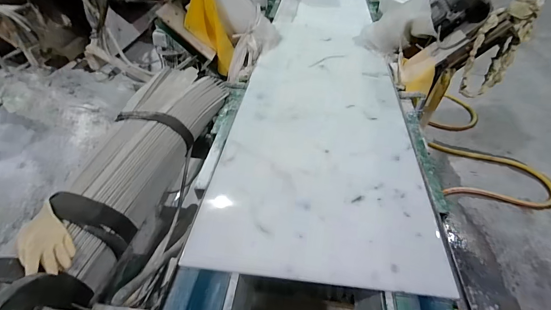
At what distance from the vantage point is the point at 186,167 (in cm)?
114.6

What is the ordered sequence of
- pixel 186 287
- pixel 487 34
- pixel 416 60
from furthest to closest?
pixel 416 60 → pixel 487 34 → pixel 186 287

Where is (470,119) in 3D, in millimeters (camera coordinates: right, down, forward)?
(1529, -281, 2227)

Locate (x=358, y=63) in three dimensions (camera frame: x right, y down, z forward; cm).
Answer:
(38.6, -42.6, 133.4)

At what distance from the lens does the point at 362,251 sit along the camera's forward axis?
0.686m

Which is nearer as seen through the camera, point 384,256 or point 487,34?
point 384,256

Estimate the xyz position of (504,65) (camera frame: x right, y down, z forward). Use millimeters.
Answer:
(972, -379, 1191)

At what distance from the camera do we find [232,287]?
0.643m

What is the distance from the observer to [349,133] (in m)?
0.993

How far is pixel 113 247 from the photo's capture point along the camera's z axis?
0.857 metres

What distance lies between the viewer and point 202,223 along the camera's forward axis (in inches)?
29.27

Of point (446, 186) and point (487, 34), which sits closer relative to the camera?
point (487, 34)

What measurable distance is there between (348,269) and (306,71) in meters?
0.887

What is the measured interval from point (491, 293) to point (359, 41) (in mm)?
1356

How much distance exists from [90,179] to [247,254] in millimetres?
567

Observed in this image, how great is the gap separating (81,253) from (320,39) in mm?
1391

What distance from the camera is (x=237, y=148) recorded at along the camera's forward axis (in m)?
0.936

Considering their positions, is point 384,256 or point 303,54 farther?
point 303,54

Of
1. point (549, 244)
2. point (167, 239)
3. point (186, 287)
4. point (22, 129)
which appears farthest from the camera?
point (22, 129)

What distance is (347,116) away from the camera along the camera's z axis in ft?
3.490

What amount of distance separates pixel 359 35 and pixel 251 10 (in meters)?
0.601

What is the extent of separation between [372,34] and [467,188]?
3.485 feet

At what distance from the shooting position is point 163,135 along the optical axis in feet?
3.401
